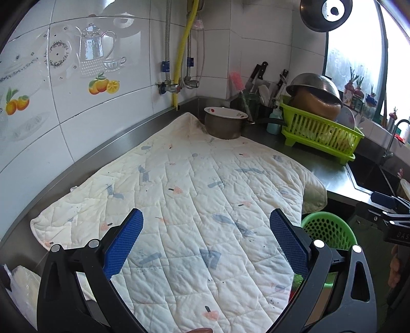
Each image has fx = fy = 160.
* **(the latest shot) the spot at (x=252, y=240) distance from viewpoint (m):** 0.287
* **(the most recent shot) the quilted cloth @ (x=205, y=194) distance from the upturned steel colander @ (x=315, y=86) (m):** 0.550
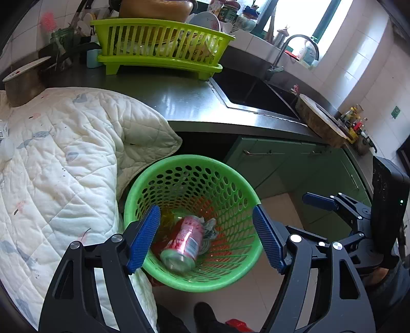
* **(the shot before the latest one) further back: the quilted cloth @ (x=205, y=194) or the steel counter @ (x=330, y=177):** steel counter
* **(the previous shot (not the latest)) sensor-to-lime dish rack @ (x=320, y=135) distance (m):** 0.528
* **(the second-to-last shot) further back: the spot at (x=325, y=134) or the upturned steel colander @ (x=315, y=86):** spot at (x=325, y=134)
